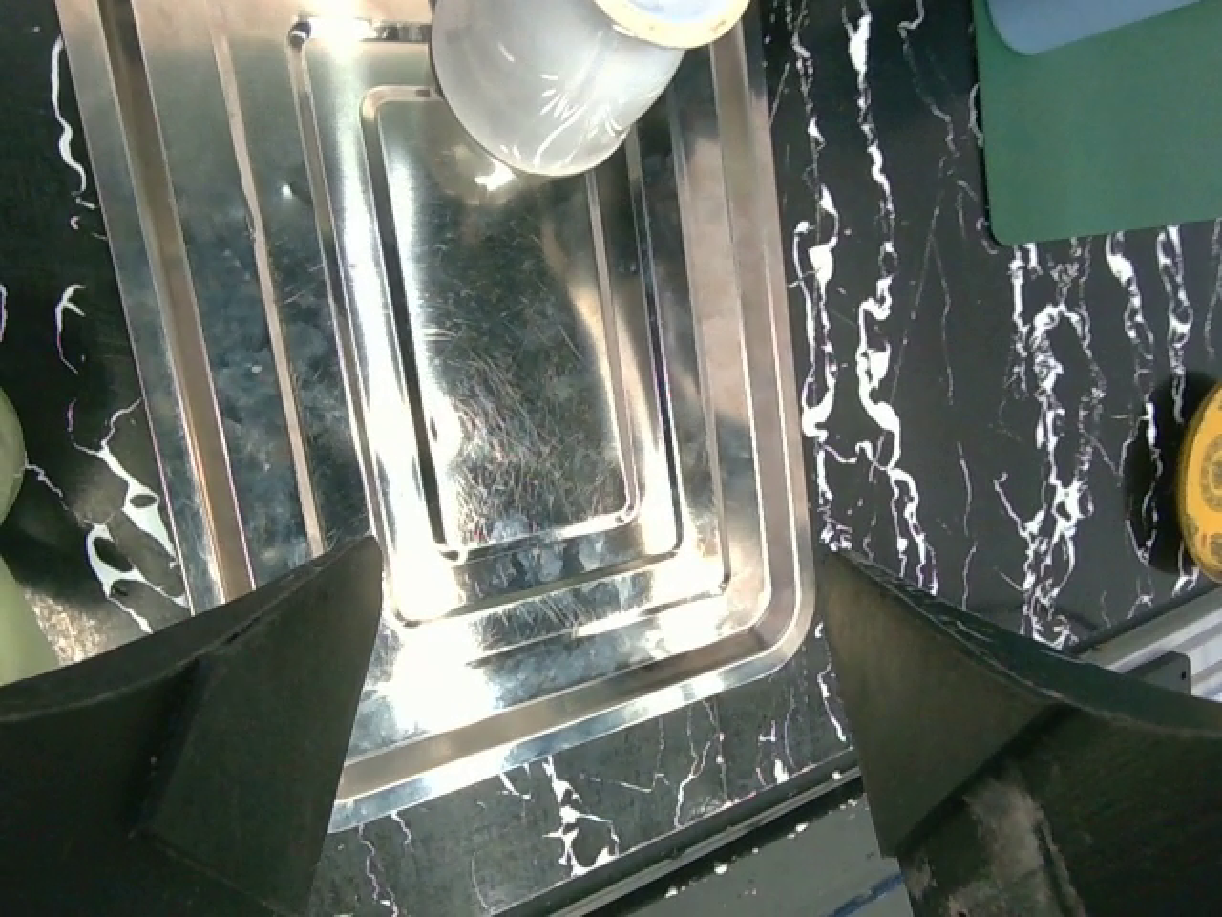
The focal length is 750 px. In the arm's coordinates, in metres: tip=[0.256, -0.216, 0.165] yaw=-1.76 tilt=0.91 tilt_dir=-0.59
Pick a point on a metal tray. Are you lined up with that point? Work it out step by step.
Metal tray: at (447, 354)
Where the gripper would land if it went straight down: (429, 497)
Offset right in the image ≈ 0.007 m
Offset up in the image ≈ 0.054 m
Image right, in the arm's axes = (cos(yaw), sin(yaw)) = (cos(-1.76), sin(-1.76)) = (-0.188, -0.982)
Image up, in the arm's axes = (-sin(yaw), cos(yaw)) = (0.982, -0.188)
Move = offset right × image right + offset up × image up = 0.007 × (-0.188, -0.982) + 0.054 × (0.982, -0.188) = (0.052, -0.017) m
New position = tip + move = (0.256, -0.216) + (0.052, -0.017) = (0.308, -0.233) m
Distance to move = √(0.052² + (-0.017)²) = 0.055 m
Lined up (within 0.02 m)? 0.055 ≥ 0.02, so no
